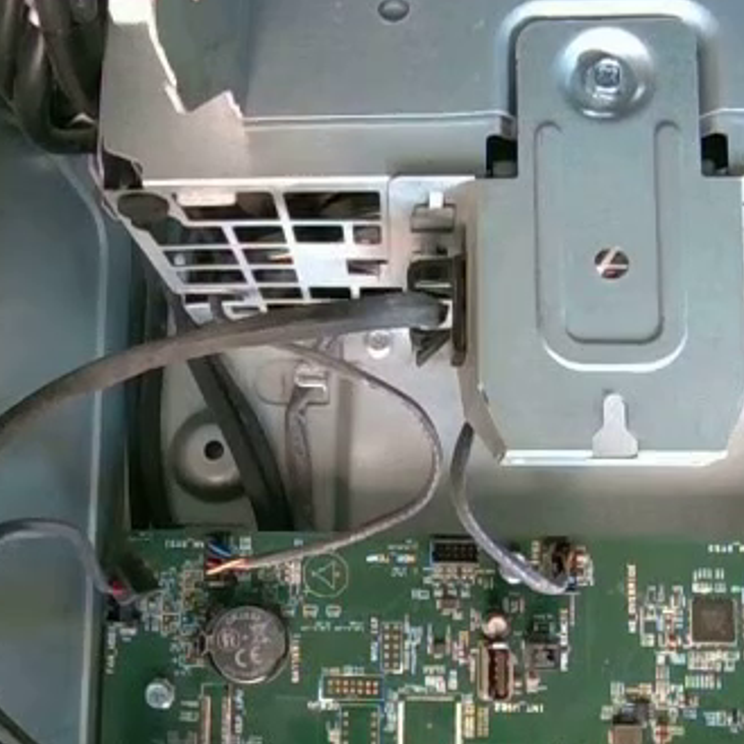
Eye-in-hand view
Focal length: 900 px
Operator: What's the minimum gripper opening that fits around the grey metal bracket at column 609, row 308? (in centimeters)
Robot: 4.9 cm
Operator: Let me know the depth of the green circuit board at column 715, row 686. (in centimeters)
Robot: 23.4 cm
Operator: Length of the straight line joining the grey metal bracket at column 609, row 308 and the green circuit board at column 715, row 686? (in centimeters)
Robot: 12.0 cm
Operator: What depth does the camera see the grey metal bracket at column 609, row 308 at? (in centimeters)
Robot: 16.3 cm
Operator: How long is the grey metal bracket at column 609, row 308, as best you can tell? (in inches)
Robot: 3.3 in
